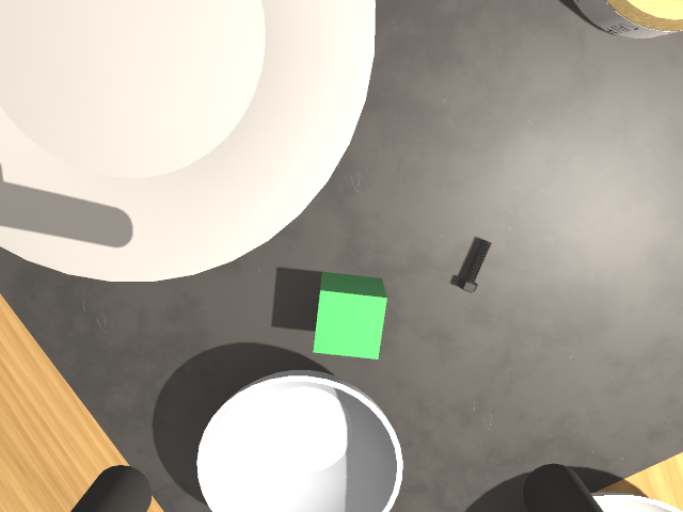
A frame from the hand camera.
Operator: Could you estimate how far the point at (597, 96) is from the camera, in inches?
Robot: about 11.2 inches
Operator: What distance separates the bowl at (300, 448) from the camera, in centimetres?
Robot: about 32.8 centimetres
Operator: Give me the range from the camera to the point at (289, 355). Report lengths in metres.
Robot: about 0.318 metres
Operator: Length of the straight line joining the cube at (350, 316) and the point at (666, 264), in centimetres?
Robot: about 17.7 centimetres
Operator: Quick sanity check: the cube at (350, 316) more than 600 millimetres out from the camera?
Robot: no
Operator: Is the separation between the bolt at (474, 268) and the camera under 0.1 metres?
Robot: no
